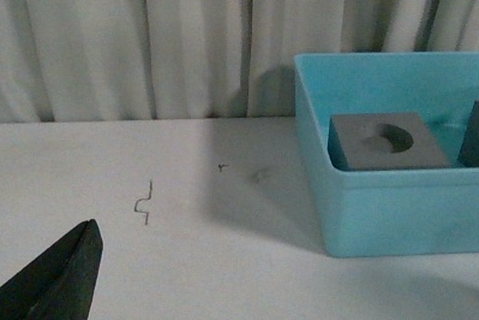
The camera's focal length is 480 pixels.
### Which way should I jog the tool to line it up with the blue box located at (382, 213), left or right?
right

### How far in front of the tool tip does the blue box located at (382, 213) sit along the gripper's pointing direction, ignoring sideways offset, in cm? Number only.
23.1

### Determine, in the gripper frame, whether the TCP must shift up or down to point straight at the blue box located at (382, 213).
down

